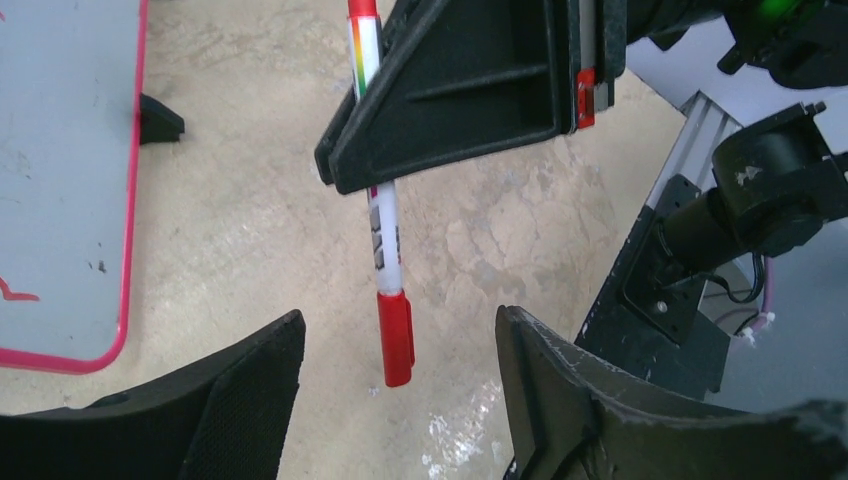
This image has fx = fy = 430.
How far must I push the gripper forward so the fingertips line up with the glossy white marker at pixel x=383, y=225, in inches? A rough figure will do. 1 inch
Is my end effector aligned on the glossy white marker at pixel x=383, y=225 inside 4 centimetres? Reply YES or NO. YES
